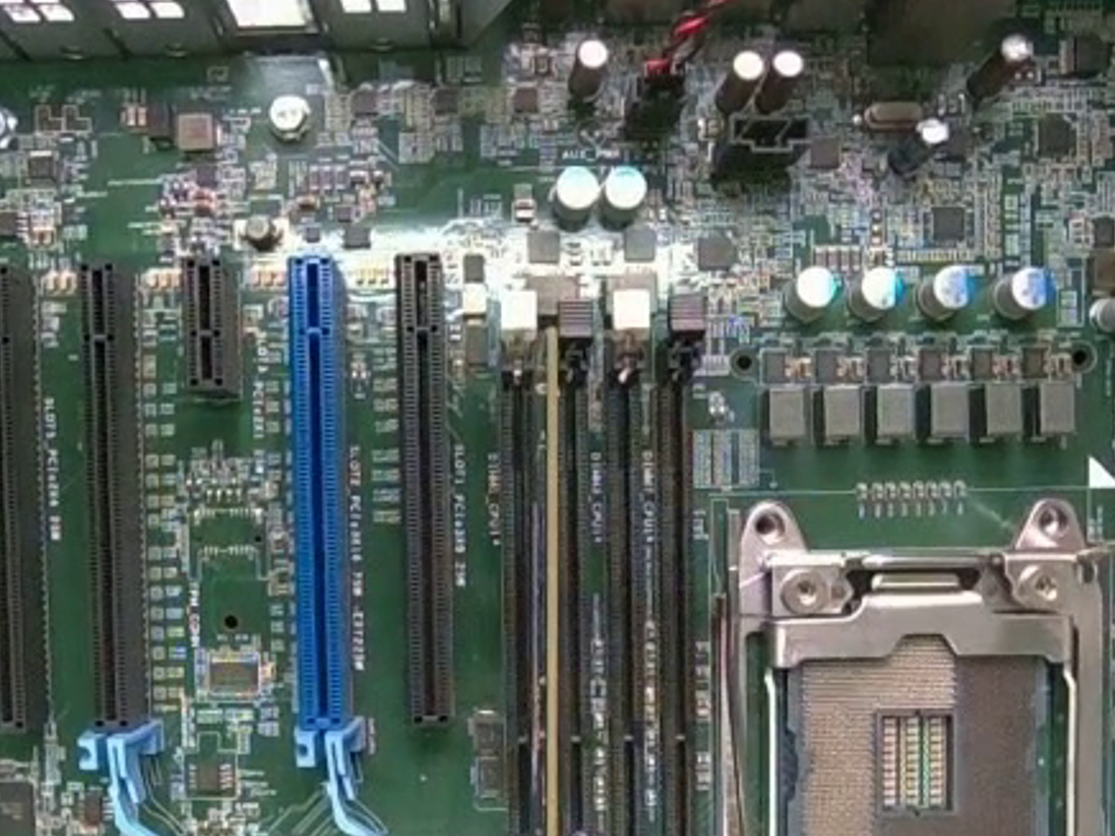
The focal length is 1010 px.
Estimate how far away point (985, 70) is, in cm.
19.1
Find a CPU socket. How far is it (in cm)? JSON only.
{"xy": [929, 691], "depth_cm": 19.8}
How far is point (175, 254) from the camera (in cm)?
20.0
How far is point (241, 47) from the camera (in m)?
0.20
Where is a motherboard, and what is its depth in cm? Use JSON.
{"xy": [459, 448], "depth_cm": 20.0}
